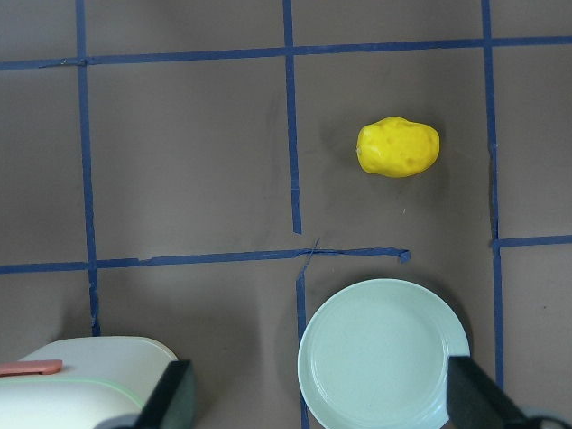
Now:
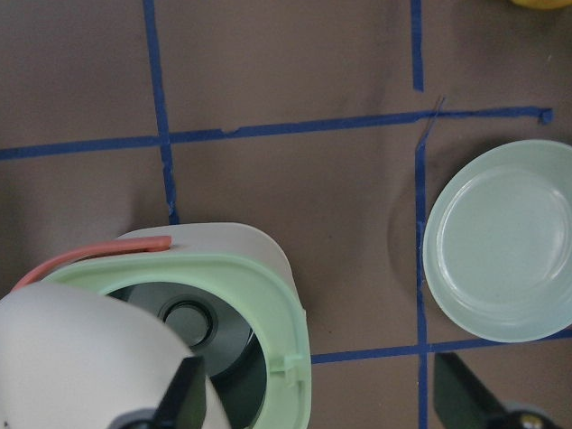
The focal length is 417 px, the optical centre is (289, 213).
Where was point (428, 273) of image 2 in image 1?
[302, 386]
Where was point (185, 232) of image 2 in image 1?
[92, 348]
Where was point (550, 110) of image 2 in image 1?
[407, 251]
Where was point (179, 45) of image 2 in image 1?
[110, 194]
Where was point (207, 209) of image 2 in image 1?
[124, 322]
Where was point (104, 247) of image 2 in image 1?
[9, 369]
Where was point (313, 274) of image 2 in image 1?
[210, 381]
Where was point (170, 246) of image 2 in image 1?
[62, 368]
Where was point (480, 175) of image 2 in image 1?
[347, 304]
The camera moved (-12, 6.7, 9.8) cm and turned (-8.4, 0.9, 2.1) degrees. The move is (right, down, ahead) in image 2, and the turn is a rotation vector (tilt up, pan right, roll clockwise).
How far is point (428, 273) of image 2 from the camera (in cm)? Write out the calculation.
Match in image 1: (302, 386)
Lens distortion: small
Corrected for the turn = (302, 386) rotated by (8.4, -0.9, -2.1) degrees = (300, 318)
Parallax in x = 300 − 428 = -128 px
Pixels from centre = 300 − 289 = 11 px
Depth = (focal length × move right − pixels from centre × move ahead) / parallax = (417 × (-12) − 11 × 9.8) / (-128) = (-5004 − 107.8) / (-128) = -5111.8 / (-128) = 39.9 cm
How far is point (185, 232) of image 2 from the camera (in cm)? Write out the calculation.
Match in image 1: (92, 348)
Lens distortion: small
Corrected for the turn = (92, 348) rotated by (8.4, -0.9, -2.1) degrees = (95, 291)
Parallax in x = 95 − 185 = -90 px
Pixels from centre = 95 − 289 = -194 px
Depth = (focal length × move right − pixels from centre × move ahead) / parallax = (417 × (-12) − (-194) × 9.8) / (-90) = (-5004 − (-1901.2)) / (-90) = -3102.8 / (-90) = 34.5 cm
